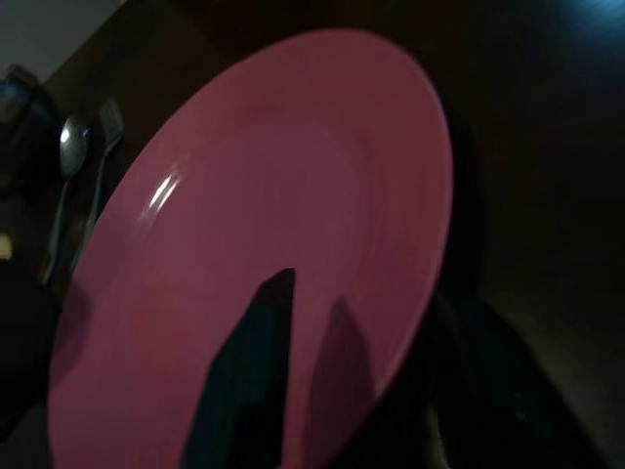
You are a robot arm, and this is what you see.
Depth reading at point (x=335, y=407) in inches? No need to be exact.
approx. 4in

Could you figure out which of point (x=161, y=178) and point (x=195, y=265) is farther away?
point (x=161, y=178)

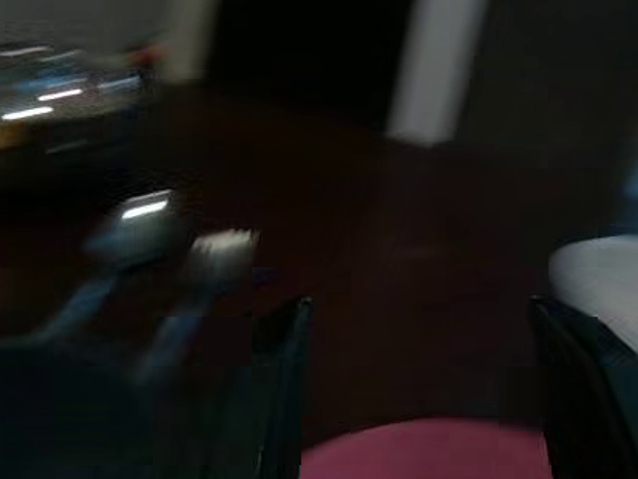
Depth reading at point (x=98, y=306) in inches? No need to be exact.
approx. 13in

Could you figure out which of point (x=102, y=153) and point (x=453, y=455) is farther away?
point (x=102, y=153)

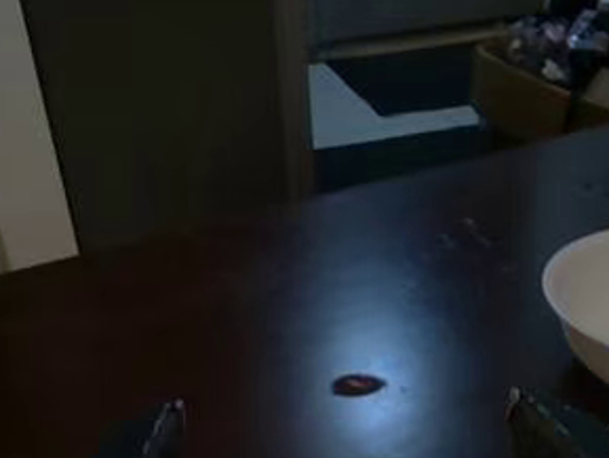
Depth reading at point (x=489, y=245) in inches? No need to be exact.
approx. 24in

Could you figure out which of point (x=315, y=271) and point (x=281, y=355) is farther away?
point (x=315, y=271)

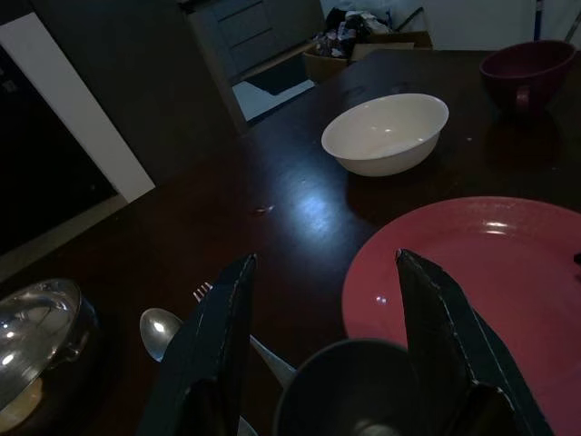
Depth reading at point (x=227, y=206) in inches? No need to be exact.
approx. 20in

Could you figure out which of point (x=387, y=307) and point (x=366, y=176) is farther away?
point (x=366, y=176)

